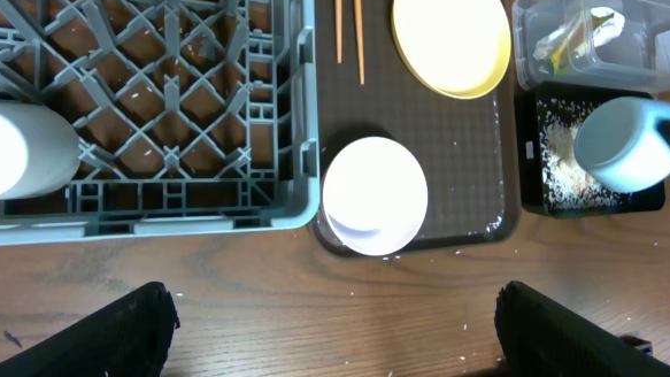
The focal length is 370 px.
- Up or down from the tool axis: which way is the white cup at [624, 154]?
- In the end effector's frame, pointing straight at the white cup at [624, 154] requires the gripper to move down.
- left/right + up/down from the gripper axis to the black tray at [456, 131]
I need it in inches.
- Go 6.4 inches to the right and 3.7 inches down.
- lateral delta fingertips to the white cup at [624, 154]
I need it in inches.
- Should be 12.7 inches to the right.
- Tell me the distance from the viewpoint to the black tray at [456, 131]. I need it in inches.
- Around 18.9 inches.
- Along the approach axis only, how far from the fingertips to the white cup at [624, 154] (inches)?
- Around 11.8 inches to go.
